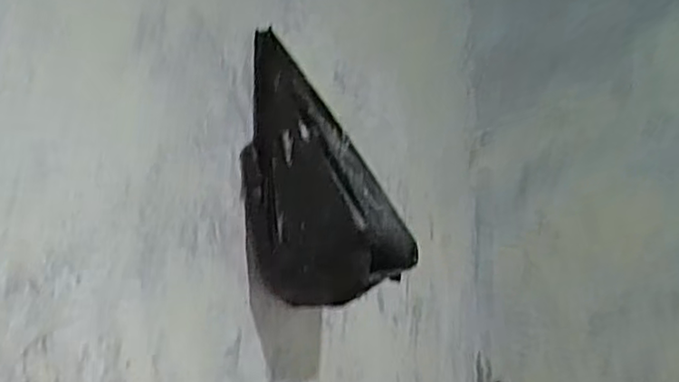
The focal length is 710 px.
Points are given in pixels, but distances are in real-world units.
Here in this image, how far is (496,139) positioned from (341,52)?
441 mm

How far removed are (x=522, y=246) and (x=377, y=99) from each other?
1.382 feet

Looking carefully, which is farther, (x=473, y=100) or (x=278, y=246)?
(x=473, y=100)

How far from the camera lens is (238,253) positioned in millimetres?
572

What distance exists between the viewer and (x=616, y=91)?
1056 mm

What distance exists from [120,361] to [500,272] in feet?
2.531

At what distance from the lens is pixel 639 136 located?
40.43 inches

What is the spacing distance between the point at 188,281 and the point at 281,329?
13.2 centimetres

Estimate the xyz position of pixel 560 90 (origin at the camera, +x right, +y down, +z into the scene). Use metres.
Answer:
(0.340, -0.155, 1.083)

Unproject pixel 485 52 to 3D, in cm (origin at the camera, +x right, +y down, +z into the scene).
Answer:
(24.2, -22.9, 116.9)

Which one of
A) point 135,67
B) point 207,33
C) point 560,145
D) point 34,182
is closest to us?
point 34,182

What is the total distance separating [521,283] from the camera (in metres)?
1.104

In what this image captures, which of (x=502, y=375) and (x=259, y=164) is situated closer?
(x=259, y=164)

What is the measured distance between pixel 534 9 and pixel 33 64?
35.37 inches

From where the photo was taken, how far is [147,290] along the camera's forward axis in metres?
0.475

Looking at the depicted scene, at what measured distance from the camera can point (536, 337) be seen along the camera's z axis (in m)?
1.100

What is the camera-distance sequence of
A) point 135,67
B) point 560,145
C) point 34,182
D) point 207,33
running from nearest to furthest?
point 34,182 < point 135,67 < point 207,33 < point 560,145

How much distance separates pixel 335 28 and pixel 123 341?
0.416m

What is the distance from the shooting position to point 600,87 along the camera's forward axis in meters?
1.060

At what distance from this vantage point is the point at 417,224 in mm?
920

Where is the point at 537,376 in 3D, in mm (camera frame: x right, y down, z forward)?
(307, 287, 1093)

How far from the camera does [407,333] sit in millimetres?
872

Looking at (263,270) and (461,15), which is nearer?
(263,270)
